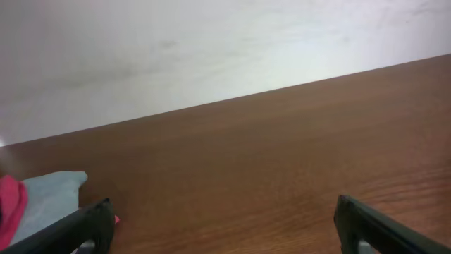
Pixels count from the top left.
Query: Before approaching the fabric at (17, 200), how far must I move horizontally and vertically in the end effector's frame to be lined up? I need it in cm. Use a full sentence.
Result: The in-plane displacement from the gripper axis to the fabric at (17, 200) amounts to 27.5cm to the left and 14.5cm down.
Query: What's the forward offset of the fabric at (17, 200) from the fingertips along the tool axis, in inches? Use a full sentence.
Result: Along the tool axis, the fabric at (17, 200) sits beyond the tool tip by 6.1in.
